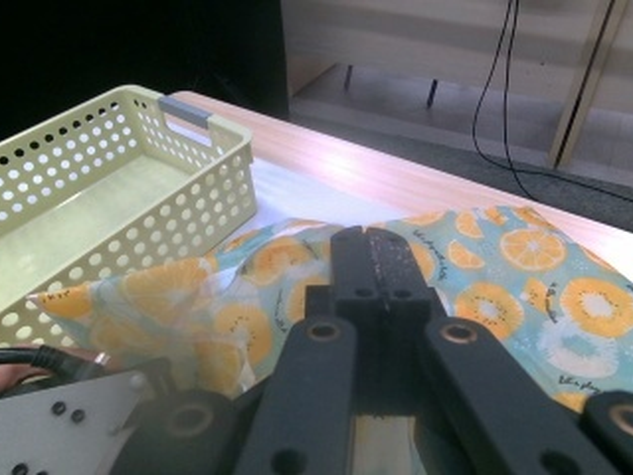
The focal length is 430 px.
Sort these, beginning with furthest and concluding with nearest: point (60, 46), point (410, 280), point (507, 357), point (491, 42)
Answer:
1. point (491, 42)
2. point (60, 46)
3. point (410, 280)
4. point (507, 357)

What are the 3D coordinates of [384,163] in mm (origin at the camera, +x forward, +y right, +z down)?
(487, 78, -84)

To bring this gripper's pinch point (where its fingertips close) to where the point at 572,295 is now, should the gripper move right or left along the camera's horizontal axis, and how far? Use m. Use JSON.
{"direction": "right", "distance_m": 0.171}

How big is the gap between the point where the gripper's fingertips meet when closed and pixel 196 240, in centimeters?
27.9

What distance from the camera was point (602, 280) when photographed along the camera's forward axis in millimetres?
305

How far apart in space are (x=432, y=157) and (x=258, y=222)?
4.253ft

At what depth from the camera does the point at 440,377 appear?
63 mm

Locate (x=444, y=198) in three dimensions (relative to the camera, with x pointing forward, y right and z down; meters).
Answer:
(0.434, 0.130, -0.039)

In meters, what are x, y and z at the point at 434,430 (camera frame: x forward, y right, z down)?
(0.069, 0.019, 0.031)

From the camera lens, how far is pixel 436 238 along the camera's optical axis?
0.361 meters

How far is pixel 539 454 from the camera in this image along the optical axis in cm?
4.5

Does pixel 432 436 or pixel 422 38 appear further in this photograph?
pixel 422 38

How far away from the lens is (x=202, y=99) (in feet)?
2.137

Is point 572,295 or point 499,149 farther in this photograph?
point 499,149

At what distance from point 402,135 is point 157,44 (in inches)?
36.62

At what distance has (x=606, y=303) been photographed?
0.959ft

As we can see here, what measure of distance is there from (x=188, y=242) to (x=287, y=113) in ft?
4.061

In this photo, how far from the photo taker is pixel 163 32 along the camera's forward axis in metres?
1.368

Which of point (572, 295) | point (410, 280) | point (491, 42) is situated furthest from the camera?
point (491, 42)

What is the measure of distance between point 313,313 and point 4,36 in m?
1.276

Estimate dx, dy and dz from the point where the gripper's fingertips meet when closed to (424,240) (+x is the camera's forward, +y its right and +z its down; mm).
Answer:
(248, 80, -4)

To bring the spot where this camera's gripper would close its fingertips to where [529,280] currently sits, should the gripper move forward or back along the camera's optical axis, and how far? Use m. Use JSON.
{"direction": "forward", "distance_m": 0.206}

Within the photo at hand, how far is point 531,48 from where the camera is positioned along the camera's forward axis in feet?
4.068

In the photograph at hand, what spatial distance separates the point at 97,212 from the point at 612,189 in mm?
1486

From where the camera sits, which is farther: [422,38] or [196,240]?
[422,38]

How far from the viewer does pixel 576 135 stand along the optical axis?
1.354m

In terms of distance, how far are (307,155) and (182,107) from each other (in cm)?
15.7
